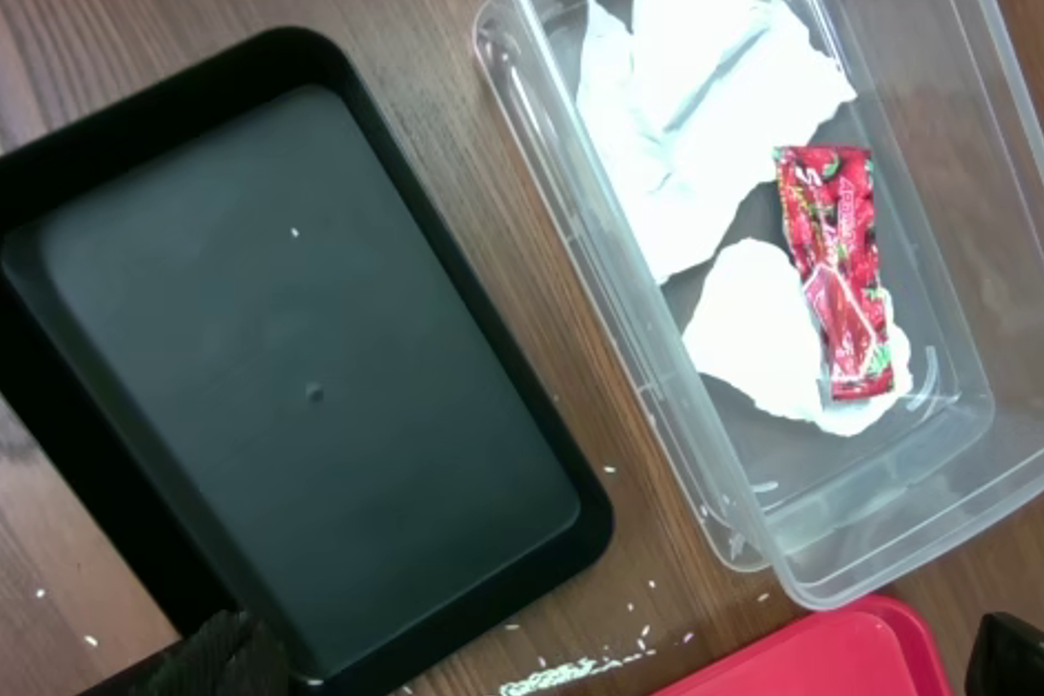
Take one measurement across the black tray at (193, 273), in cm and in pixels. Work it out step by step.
Physical span ≈ 28.3 cm
Edge pixels: (97, 114), (437, 659)
Span in pixels = √((437 − 97)² + (659 − 114)²) = 642 px
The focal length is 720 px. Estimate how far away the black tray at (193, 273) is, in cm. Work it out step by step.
Depth = focal length × physical span / span in pixels = 720 × 28.3 / 642 = 31.7 cm
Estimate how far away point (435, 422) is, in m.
0.357
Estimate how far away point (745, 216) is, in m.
0.377
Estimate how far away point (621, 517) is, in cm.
38.3
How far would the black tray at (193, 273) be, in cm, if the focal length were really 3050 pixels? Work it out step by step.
Depth = focal length × physical span / span in pixels = 3050 × 28.3 / 642 = 134.4 cm
